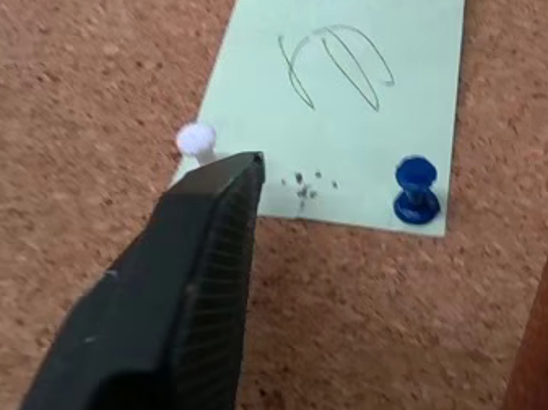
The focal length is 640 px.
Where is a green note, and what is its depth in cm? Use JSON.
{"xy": [332, 82], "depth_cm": 13.2}
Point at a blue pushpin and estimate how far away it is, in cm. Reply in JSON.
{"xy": [415, 204], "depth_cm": 11.0}
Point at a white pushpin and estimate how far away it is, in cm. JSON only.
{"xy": [194, 139], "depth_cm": 11.0}
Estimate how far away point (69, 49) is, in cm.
14.4
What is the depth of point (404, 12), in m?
0.14
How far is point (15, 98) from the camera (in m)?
0.13
